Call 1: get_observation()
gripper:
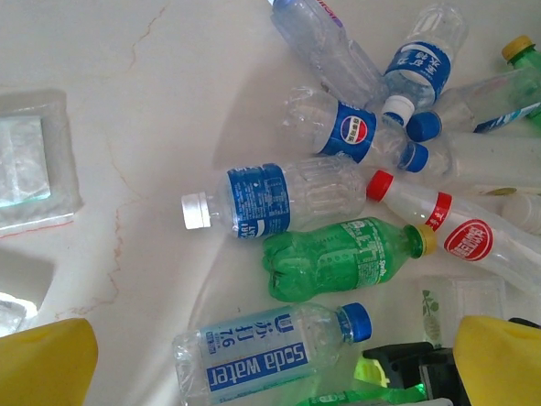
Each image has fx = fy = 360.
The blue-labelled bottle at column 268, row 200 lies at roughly 29.8 centimeters from the camera.
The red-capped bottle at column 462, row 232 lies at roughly 33.4 centimeters from the camera.
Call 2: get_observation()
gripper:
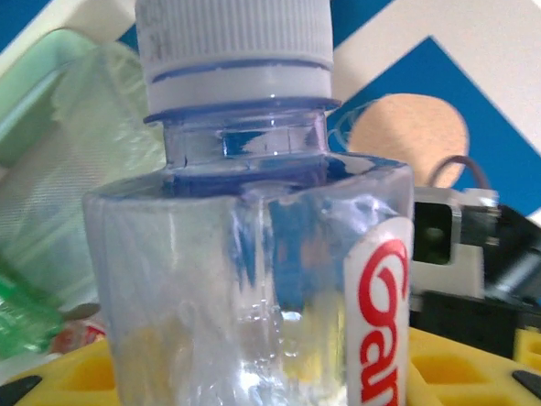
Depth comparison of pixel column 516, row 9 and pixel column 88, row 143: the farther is pixel column 516, row 9.
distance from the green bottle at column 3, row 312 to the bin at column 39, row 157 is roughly 16.4 centimeters
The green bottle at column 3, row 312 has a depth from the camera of 35.8 centimeters.
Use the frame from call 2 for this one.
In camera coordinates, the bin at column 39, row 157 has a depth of 38.6 centimeters.
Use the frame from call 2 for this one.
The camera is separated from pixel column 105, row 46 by 38.0 centimeters.
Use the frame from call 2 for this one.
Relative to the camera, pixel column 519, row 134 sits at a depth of 69.5 centimeters.
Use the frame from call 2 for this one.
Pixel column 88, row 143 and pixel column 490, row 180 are 70.7 centimeters apart.
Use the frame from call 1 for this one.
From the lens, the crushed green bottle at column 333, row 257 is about 29.8 centimeters away.
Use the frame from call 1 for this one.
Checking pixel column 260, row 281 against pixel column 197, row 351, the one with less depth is pixel column 197, row 351.
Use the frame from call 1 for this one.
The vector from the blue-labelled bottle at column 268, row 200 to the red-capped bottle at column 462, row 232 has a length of 18.5 centimeters.
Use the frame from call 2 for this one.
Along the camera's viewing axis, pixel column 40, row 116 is 50.6 centimeters out.
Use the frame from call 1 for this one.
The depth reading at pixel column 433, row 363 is 24.8 centimeters.
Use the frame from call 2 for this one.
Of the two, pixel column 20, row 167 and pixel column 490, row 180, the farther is pixel column 490, row 180.
